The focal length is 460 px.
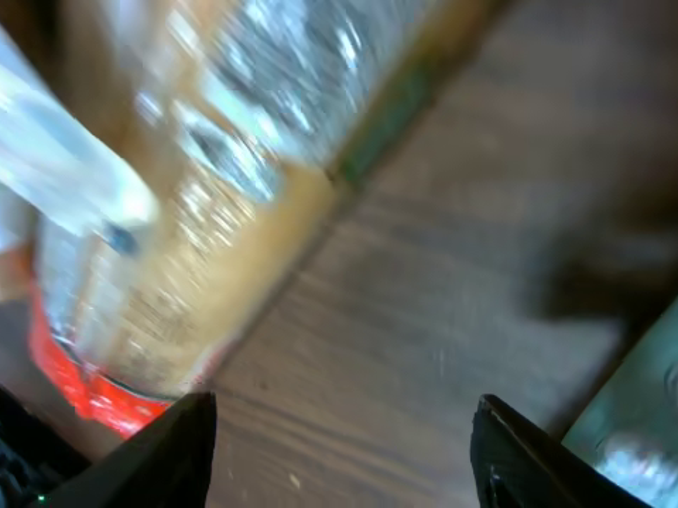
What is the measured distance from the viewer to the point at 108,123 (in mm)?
100

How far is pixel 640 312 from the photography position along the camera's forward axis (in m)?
0.092

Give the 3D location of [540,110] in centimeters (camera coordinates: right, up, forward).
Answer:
(3.8, 2.7, 8.6)

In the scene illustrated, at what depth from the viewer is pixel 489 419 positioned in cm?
8.4

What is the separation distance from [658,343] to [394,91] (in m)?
0.074

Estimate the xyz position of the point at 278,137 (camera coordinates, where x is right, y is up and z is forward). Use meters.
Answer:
(-0.012, 0.023, 0.089)

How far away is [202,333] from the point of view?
14.3cm

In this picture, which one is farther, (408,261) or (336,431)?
(336,431)

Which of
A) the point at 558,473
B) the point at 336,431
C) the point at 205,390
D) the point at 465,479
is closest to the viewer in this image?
the point at 558,473

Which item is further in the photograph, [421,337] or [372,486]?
[372,486]

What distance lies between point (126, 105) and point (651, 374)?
4.86 inches

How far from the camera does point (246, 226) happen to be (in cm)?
10.8

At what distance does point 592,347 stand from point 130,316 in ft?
0.424

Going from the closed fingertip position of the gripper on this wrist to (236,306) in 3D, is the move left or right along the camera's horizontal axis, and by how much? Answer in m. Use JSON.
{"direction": "left", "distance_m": 0.031}

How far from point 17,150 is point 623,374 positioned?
14.4 centimetres

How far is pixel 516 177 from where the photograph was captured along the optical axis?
94 millimetres

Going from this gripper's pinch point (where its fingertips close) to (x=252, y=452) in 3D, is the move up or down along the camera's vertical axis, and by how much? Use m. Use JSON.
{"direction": "down", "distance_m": 0.056}

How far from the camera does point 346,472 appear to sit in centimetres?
17.5

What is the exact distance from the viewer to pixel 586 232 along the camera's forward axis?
0.091 meters

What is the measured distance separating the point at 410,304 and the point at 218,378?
0.360ft

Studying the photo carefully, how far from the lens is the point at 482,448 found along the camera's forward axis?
3.47 inches

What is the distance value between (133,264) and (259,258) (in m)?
0.038

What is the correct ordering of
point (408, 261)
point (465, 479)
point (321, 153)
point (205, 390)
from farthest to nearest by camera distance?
1. point (205, 390)
2. point (465, 479)
3. point (408, 261)
4. point (321, 153)

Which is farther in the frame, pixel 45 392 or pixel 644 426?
pixel 45 392

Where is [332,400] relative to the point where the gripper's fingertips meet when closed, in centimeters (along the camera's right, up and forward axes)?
(-0.3, -1.6, 6.5)

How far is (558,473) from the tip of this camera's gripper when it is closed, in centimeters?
4.5

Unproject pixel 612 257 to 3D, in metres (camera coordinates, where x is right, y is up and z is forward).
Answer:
(0.055, -0.001, 0.090)
